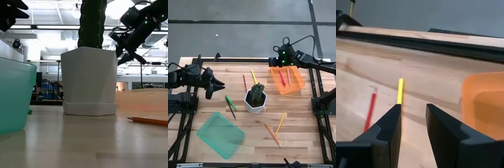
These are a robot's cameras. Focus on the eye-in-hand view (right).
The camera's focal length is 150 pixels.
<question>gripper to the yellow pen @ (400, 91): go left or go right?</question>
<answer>left</answer>
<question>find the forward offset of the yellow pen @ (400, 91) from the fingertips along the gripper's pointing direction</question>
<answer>0.201 meters</answer>
